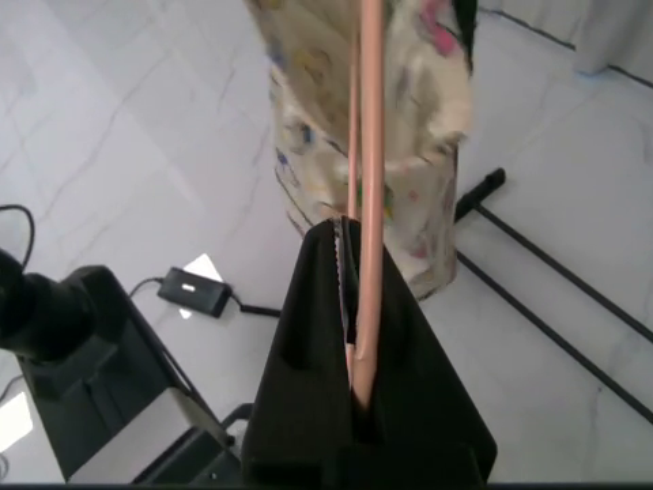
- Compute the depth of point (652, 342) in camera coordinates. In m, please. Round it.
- Roughly 0.99 m
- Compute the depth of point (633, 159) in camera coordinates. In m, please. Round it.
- Roughly 1.21 m
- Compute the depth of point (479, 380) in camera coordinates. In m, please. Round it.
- Roughly 1.03 m
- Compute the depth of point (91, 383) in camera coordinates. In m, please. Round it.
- Roughly 0.46 m
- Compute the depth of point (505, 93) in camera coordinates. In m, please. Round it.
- Roughly 1.40 m
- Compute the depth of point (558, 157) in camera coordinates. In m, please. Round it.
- Roughly 1.26 m
